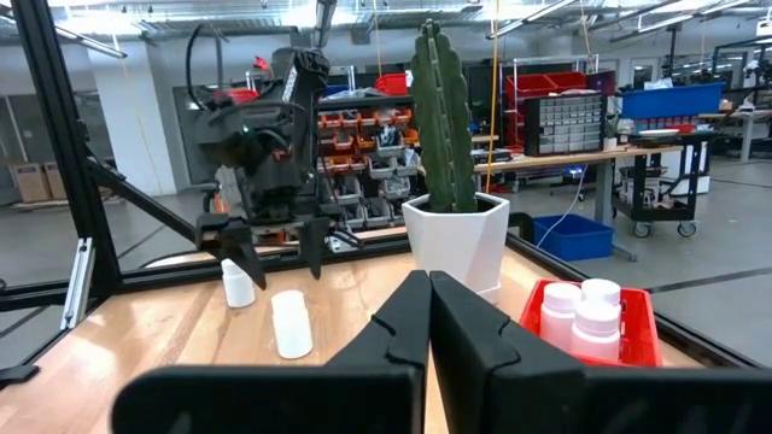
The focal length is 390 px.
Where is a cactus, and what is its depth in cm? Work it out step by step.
Position in the image: (438, 86)
Edge pixels: (416, 118), (468, 114)
Span in the image = sqrt((468 - 416)^2 + (118 - 114)^2) = 52 px
True span: about 6.6 cm
Depth = focal length * true span / span in the image = 390 * 6.6 / 52 = 49.5 cm
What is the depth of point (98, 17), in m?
4.62
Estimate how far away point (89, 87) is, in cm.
476.6
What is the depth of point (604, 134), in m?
2.62
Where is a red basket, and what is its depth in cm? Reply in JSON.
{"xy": [392, 83], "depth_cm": 252.6}
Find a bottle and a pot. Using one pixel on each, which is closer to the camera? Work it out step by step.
Bottle: at (596, 335), depth: about 34.7 cm
Pot: at (456, 240), depth: about 48.5 cm
Comparison: 34.7 < 48.5
Closer: bottle
